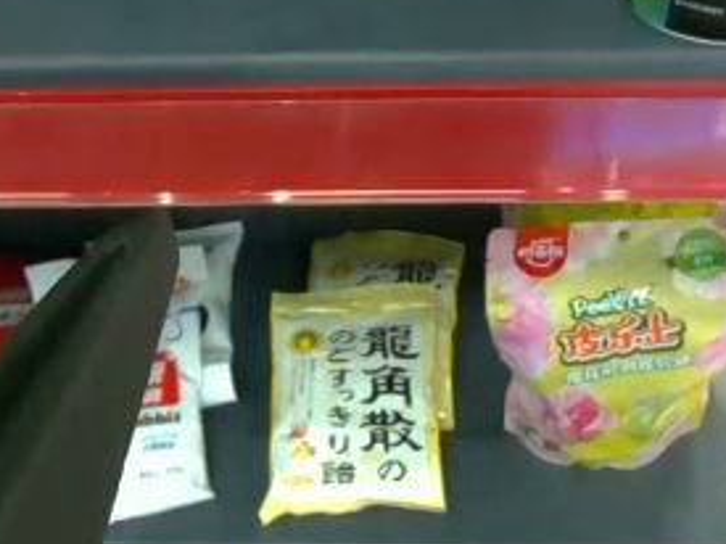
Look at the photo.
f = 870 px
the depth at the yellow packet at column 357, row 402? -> 71.0 centimeters.
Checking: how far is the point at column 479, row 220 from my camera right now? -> 81.7 centimeters.
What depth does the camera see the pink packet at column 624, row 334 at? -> 57.9 centimeters.
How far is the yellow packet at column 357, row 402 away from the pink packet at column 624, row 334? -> 23.5 centimeters.
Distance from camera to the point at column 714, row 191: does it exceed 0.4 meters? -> No.
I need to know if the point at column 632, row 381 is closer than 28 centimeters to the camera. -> No.
